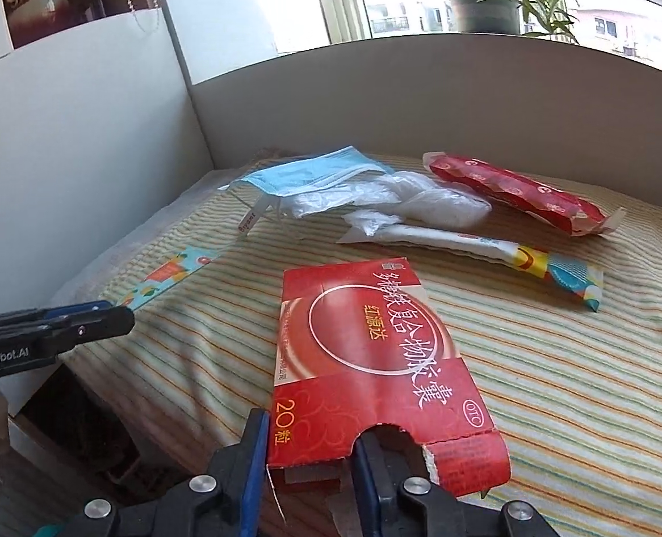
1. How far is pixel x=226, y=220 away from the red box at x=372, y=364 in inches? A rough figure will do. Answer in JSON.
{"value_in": 12}
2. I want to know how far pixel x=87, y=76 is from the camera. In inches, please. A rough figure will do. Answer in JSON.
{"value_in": 16}
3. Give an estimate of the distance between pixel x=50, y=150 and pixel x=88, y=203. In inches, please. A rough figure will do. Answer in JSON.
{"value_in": 5}
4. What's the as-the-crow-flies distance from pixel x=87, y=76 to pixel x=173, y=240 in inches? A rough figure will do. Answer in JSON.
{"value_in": 14}
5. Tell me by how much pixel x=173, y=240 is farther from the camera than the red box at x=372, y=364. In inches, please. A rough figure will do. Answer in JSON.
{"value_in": 10}
